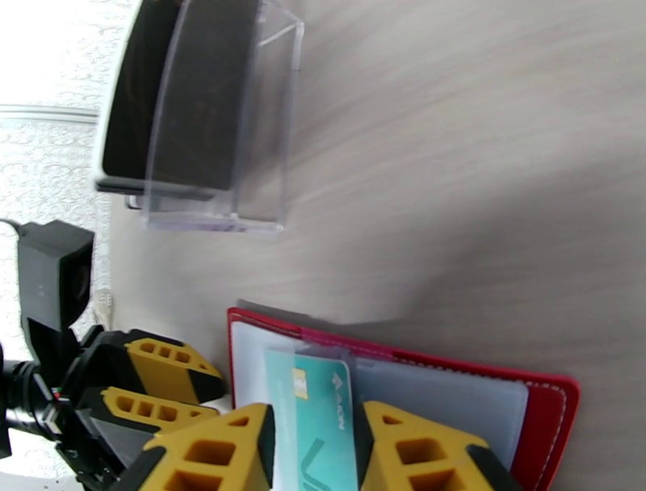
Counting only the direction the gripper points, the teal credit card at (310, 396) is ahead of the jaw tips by 1.8 centimeters.
